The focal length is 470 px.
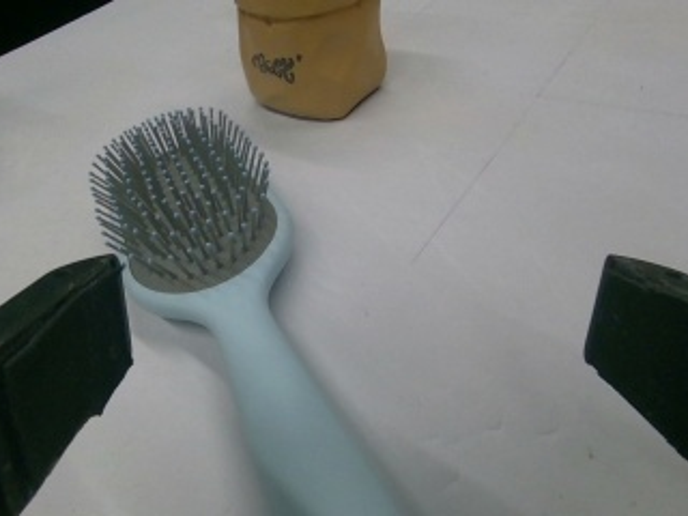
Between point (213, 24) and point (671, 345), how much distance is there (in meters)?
0.45

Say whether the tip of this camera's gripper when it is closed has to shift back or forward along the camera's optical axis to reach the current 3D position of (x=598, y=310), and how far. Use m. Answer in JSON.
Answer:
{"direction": "back", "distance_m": 0.023}

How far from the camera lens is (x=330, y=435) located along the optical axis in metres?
0.14

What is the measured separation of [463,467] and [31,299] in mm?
112

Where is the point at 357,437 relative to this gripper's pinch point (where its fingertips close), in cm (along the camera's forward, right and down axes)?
(2.6, 0.2, 4.7)

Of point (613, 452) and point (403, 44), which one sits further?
point (403, 44)

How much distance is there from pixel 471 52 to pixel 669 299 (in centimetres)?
26.5

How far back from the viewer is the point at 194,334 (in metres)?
0.17

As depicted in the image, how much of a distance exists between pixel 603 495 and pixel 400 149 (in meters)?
0.17

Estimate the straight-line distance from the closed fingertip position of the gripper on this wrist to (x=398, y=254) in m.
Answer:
0.08

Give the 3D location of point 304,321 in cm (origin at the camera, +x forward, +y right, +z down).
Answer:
(17.1, -1.5, 2.3)

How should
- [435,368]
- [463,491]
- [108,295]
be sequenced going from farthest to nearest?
[435,368]
[463,491]
[108,295]

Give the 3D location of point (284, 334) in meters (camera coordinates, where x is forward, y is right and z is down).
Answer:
(0.168, -0.022, 0.028)

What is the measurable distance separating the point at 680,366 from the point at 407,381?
8.3cm

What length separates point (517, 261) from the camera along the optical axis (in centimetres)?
17.6

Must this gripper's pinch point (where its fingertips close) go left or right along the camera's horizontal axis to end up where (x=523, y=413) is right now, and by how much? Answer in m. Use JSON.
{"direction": "right", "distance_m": 0.049}

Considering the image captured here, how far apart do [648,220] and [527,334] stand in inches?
2.82

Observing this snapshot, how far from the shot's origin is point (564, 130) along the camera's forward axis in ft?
0.75

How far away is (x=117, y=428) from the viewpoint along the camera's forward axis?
15.0 centimetres

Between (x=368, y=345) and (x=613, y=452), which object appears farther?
(x=368, y=345)

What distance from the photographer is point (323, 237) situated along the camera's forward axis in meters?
0.20

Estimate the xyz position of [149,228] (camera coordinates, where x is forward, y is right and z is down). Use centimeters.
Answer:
(17.1, -7.3, -1.1)

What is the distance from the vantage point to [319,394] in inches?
5.84

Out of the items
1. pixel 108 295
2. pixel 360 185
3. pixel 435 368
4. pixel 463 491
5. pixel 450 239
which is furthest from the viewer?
pixel 360 185

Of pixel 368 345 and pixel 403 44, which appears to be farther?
pixel 403 44

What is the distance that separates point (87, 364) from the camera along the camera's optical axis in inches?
2.79

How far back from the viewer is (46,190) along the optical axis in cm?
26.3
